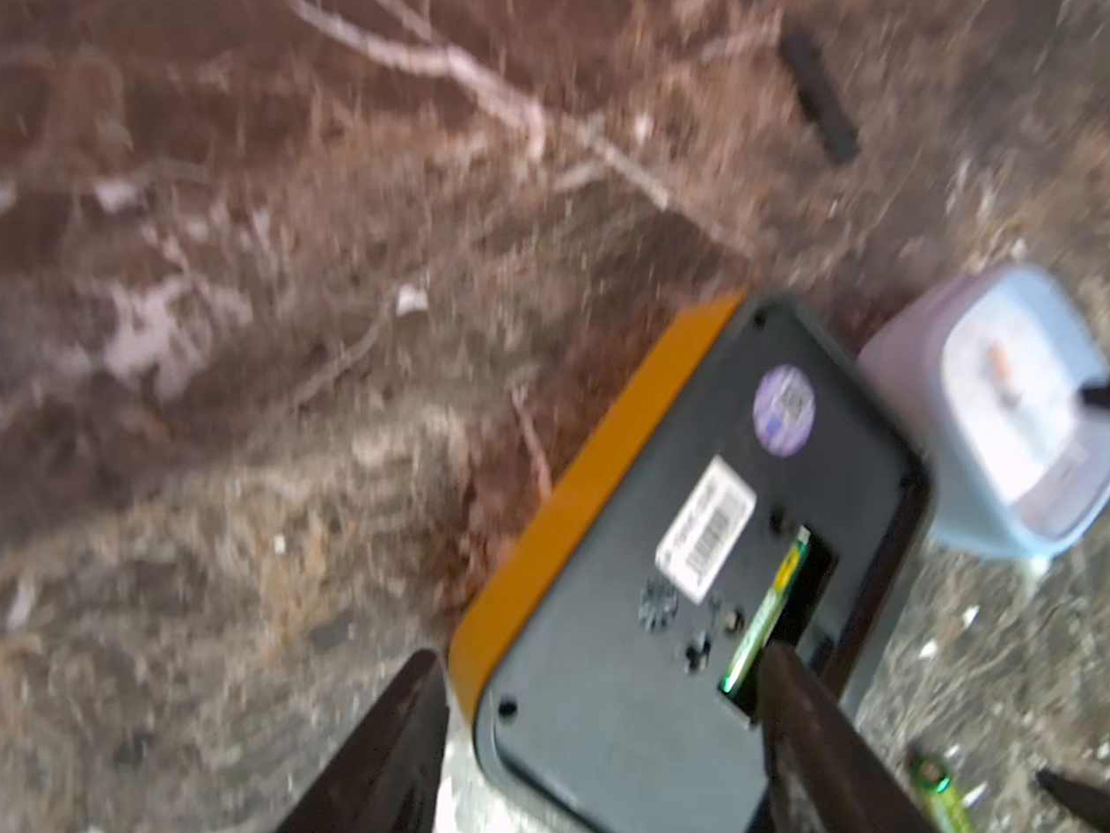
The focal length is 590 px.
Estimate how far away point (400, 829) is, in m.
0.078
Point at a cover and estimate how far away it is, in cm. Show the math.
Location: (819, 95)
Edges: (784, 20), (848, 162)
Size in pixels = √((848 − 784)² + (162 − 20)²) = 156 px
Real size ≈ 6.1 cm
Depth = focal length × real size ÷ size in pixels = 590 × 6.1 ÷ 156 = 23.1 cm
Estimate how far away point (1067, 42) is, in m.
0.327
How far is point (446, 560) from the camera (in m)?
0.172
